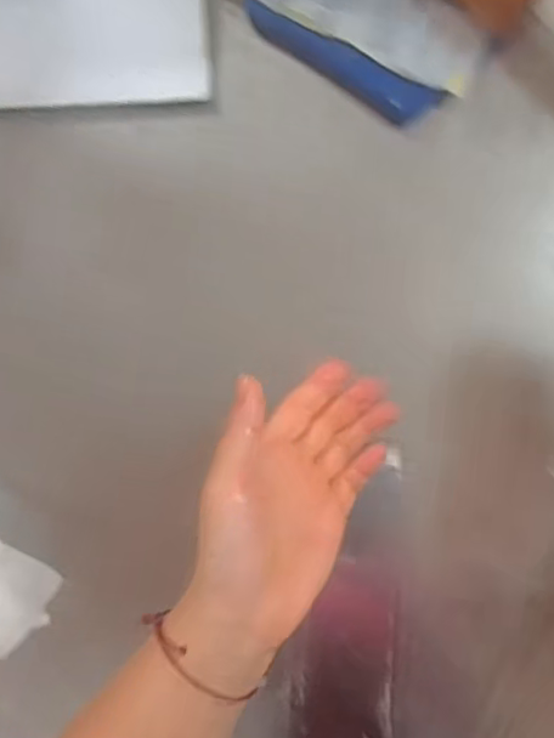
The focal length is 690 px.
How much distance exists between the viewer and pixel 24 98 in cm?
47.5

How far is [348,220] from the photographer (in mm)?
472

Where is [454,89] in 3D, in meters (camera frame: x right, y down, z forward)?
(0.121, -0.190, 0.446)

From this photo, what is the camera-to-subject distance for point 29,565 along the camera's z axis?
477 millimetres

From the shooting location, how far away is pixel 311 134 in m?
0.466

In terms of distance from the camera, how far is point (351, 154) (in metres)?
0.463

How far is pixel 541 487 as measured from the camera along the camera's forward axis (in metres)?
0.462

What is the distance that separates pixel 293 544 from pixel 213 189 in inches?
10.12

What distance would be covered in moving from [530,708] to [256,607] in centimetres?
27.8

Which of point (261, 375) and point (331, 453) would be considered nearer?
point (331, 453)

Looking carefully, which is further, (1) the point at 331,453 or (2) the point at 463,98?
(2) the point at 463,98

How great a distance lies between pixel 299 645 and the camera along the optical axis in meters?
0.470

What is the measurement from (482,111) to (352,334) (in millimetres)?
177

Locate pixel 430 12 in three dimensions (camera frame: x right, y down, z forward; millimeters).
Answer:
(104, -241, 445)

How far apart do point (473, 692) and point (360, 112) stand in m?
0.408

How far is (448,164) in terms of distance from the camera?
0.452 meters

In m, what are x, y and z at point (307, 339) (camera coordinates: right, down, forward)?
(0.024, -0.022, 0.489)

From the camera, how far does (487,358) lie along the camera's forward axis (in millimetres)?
466

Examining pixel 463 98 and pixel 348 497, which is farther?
pixel 463 98

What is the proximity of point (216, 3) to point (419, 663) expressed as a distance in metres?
0.466

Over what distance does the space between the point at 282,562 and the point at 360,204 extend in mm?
254
